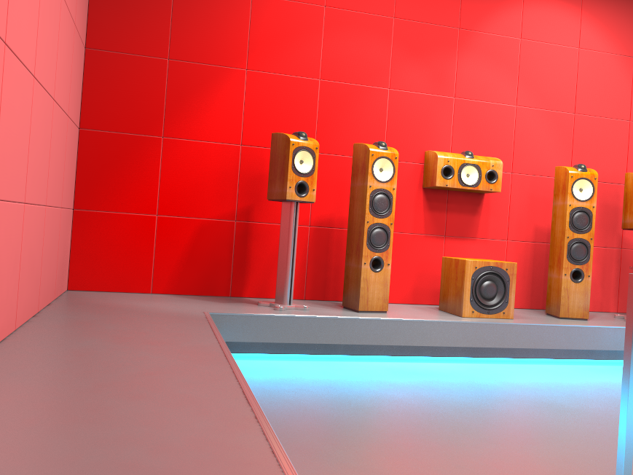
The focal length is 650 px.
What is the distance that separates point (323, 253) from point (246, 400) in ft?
8.74

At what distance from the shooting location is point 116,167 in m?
4.08

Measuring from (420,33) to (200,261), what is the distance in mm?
2210

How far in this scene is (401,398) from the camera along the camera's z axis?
2.91 m

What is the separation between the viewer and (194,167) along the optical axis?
419 centimetres

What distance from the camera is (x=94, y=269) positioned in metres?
4.06

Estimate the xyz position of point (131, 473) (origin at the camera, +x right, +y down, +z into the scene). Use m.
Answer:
(-0.34, 0.44, 1.22)

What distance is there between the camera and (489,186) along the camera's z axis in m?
4.44

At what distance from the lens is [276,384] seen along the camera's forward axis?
9.90ft

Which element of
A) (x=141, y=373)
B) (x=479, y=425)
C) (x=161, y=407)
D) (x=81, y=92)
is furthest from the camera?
(x=81, y=92)

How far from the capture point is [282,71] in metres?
4.30

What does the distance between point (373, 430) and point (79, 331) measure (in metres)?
1.24

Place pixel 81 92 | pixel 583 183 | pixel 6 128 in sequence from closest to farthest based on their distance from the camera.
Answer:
1. pixel 6 128
2. pixel 81 92
3. pixel 583 183

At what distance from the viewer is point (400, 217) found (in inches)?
178

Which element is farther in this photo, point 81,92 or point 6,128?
point 81,92

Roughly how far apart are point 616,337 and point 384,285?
1.53 m

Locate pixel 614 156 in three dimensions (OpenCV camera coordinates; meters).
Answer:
(2.31, -0.62, 4.94)

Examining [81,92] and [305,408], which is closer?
[305,408]

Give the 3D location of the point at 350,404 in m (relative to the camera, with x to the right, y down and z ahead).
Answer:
(0.14, 0.71, 2.74)

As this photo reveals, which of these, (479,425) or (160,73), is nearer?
(479,425)

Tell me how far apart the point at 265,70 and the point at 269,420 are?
257 cm

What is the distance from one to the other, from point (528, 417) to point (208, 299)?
6.91 ft

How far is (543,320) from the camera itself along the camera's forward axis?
4.15 metres
